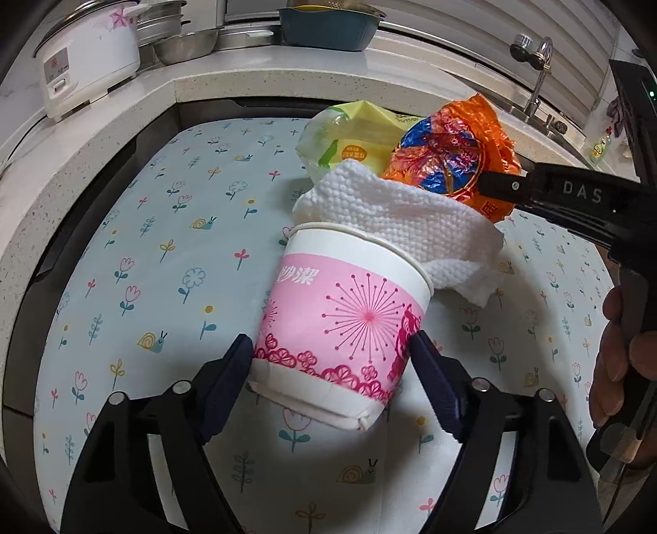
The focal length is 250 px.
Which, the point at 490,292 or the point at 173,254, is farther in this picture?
the point at 173,254

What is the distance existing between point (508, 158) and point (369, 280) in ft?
0.48

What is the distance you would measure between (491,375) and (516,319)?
2.16 inches

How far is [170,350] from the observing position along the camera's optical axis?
0.12 metres

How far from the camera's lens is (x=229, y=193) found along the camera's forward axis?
0.662ft

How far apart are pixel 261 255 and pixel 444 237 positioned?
0.379ft

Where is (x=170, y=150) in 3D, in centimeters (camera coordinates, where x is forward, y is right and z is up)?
(24.8, -20.1, 14.7)

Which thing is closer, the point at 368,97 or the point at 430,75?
the point at 368,97

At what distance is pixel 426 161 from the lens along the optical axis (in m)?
0.14

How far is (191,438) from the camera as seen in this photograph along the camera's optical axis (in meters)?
0.05

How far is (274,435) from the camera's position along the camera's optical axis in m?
0.10

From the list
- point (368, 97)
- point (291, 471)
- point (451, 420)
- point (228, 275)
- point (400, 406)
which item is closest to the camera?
point (451, 420)

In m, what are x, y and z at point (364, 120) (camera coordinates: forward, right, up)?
(0.145, 0.023, 0.096)

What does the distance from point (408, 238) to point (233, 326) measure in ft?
0.35

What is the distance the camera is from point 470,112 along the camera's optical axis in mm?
139

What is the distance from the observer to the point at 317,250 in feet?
0.38

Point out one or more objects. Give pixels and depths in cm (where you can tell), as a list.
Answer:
- white rice cooker (90,61)
- pink-and-white paper cup (341,324): 10.3 cm
- yellow-green packet (349,139): 14.8 cm
- flowered cloth (164,254): 15.8 cm
- white paper towel (393,218): 12.1 cm

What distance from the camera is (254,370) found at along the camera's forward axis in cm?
10.8
